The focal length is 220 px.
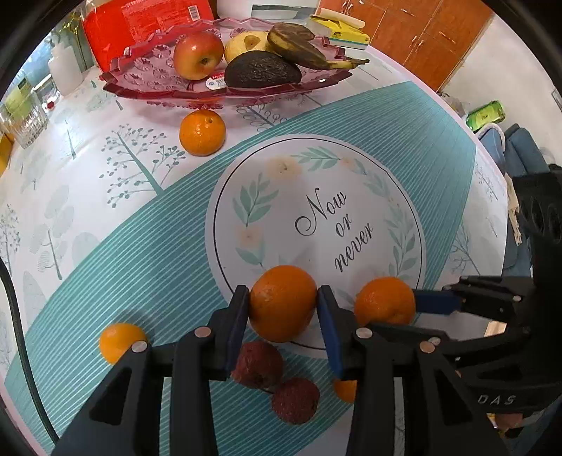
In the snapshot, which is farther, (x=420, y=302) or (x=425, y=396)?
(x=420, y=302)

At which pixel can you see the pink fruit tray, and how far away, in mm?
(148, 81), 165 mm

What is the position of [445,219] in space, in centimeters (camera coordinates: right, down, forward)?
(20.1, -2.3, 20.5)

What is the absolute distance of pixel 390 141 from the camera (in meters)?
0.230

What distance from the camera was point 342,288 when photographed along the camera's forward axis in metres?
0.156

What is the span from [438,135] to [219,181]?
376 millimetres

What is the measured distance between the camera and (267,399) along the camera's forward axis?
0.392 ft

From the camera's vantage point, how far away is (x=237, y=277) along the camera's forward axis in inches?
5.74

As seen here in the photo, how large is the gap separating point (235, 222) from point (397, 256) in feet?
0.470

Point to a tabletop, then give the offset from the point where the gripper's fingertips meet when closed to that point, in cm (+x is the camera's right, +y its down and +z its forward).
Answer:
(148, 246), offset (-9.9, -2.9, 1.0)

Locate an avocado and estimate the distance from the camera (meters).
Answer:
(262, 70), 0.161 meters

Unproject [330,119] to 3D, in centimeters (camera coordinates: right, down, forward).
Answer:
(5.9, -13.9, 22.1)

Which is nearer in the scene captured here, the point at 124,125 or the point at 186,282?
the point at 186,282

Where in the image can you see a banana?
(302, 46)

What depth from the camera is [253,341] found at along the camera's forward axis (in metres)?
0.120

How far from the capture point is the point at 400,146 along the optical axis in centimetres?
23.1

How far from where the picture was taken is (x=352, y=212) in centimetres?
18.0

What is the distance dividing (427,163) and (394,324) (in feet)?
0.791

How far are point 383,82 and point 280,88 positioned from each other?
33.9 centimetres

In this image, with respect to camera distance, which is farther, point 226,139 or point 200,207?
point 226,139

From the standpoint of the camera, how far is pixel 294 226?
16.6 centimetres

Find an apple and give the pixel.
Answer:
[198, 54]
